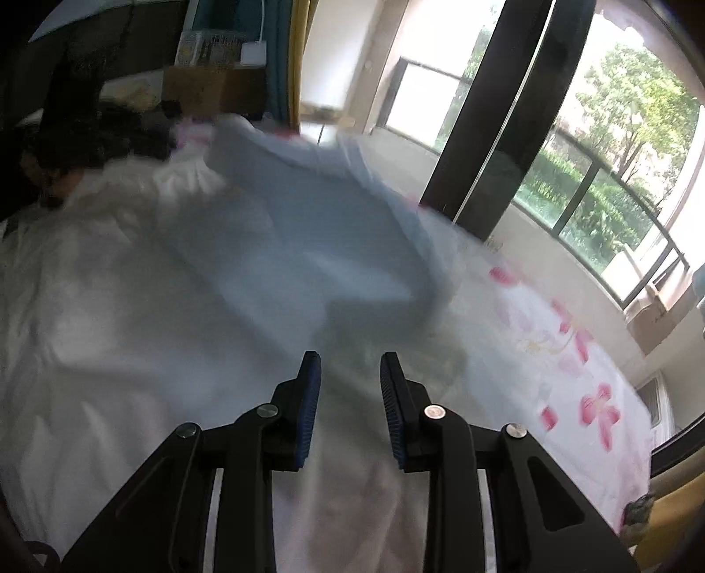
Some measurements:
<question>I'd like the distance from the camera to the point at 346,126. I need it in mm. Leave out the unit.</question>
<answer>960</answer>
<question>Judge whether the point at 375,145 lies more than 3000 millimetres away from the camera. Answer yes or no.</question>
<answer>No.</answer>
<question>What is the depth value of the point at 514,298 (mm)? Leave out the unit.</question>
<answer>277</answer>
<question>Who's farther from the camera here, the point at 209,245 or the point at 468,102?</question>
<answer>point at 468,102</answer>
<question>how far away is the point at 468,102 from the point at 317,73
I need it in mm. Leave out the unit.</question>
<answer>1464</answer>
